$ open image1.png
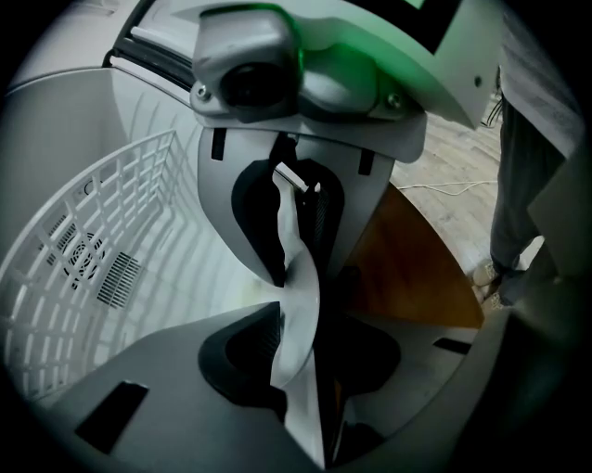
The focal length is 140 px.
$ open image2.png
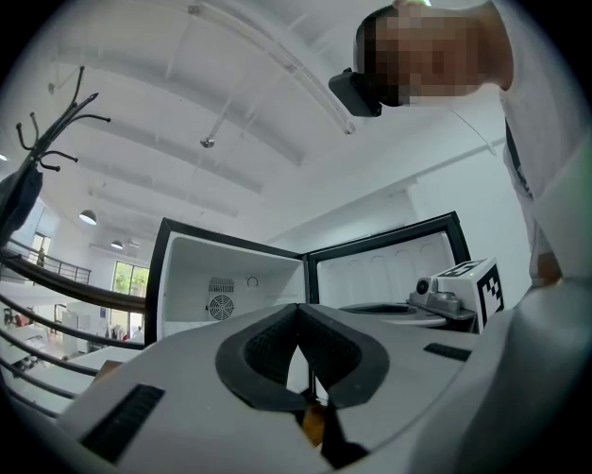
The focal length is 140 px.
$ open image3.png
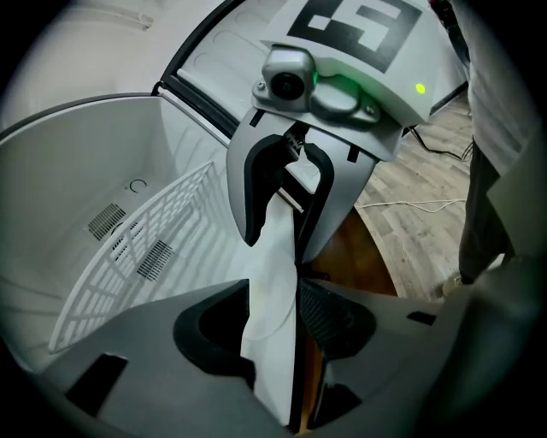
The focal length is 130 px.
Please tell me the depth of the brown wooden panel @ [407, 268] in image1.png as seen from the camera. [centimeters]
11.4 centimetres
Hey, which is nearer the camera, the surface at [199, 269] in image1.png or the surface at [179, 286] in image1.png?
the surface at [179, 286] in image1.png
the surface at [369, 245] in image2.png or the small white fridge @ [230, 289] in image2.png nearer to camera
the surface at [369, 245] in image2.png
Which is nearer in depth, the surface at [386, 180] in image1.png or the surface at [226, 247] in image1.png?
the surface at [386, 180] in image1.png
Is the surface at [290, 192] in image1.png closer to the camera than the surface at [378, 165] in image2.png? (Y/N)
Y
